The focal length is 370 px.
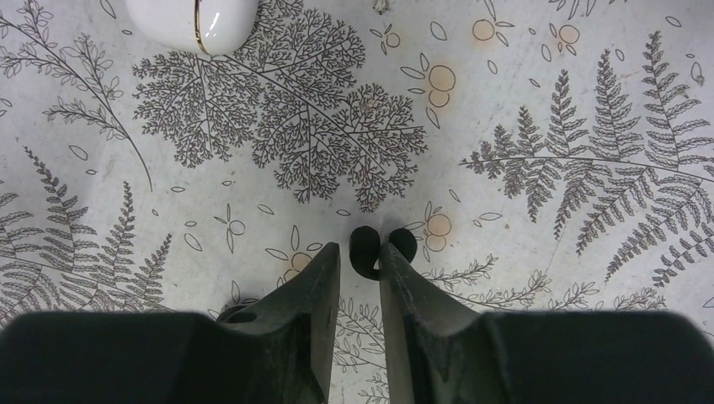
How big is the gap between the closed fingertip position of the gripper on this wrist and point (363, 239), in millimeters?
6

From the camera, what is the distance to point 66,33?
0.144 m

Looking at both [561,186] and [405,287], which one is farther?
[561,186]

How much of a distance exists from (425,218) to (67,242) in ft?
0.513

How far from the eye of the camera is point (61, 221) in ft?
0.513

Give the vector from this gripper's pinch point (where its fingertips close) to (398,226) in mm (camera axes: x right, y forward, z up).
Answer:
(17, 6, 9)

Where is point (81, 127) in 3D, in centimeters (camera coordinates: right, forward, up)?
(-11.6, 15.0, 3.3)

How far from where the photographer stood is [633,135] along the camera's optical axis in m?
0.148

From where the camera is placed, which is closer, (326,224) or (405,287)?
(405,287)

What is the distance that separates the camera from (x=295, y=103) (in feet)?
0.484

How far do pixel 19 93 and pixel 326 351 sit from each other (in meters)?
0.164

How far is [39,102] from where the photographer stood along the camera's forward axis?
0.148 m

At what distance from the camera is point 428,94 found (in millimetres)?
146

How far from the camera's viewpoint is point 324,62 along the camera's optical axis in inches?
5.70

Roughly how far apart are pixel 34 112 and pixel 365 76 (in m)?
0.137

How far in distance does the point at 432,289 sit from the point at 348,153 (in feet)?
0.245

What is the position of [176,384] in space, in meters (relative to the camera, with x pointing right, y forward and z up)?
(-0.015, 0.030, -0.015)

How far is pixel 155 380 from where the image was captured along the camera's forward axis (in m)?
0.030

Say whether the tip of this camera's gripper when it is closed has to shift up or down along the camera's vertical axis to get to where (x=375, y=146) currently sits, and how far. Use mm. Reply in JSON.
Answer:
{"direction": "up", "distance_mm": 43}

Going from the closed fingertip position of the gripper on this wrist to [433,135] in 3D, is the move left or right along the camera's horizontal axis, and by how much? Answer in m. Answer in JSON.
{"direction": "right", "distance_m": 0.031}

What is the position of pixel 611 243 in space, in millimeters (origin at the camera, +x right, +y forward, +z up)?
(108, 156, -16)

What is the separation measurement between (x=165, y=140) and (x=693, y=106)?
216 mm

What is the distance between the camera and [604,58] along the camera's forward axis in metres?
0.143

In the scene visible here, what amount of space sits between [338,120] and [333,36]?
0.033 meters
